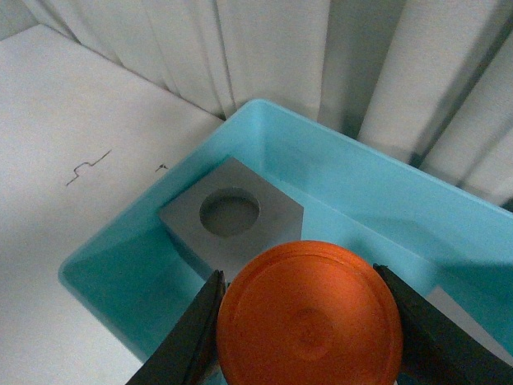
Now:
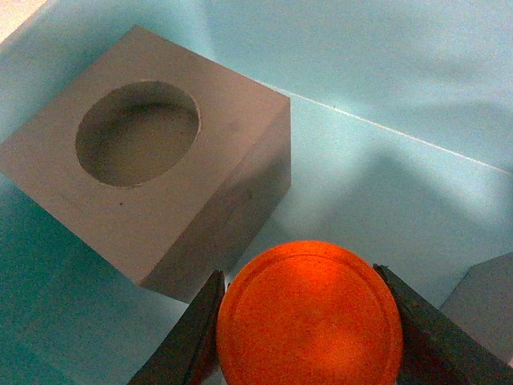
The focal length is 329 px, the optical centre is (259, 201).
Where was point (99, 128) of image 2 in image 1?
[210, 205]
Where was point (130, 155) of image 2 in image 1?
[223, 221]
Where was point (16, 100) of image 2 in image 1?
[174, 186]
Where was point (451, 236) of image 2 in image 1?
hidden
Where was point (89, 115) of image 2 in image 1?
[206, 199]
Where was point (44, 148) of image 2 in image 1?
[184, 211]
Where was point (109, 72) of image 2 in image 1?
[217, 178]
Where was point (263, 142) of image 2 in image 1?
[288, 225]
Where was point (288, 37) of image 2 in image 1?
[309, 168]
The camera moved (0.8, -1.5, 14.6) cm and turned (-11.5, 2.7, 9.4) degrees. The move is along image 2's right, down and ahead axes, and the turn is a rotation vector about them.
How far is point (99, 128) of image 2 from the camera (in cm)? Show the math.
In image 1: (210, 205)
Lens distortion: small
With the camera's turn undone = (210, 205) rotated by (11.5, -2.7, -9.4) degrees = (189, 148)
Parallax in x = 189 - 99 = 90 px
Pixels from centre = 189 - 259 = -70 px
Depth = (focal length * move right - pixels from centre * move ahead) / parallax = (329 * 0.8 - (-70) * 14.6) / 90 = (263.2 - (-1022)) / 90 = 1285.2 / 90 = 14.3 cm
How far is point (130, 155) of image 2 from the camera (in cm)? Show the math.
In image 1: (223, 221)
Lens distortion: small
With the camera's turn undone = (223, 221) rotated by (11.5, -2.7, -9.4) degrees = (205, 162)
Parallax in x = 205 - 130 = 75 px
Pixels from centre = 205 - 259 = -54 px
Depth = (focal length * move right - pixels from centre * move ahead) / parallax = (329 * 0.8 - (-54) * 14.6) / 75 = (263.2 - (-788.4)) / 75 = 1051.6 / 75 = 14.0 cm
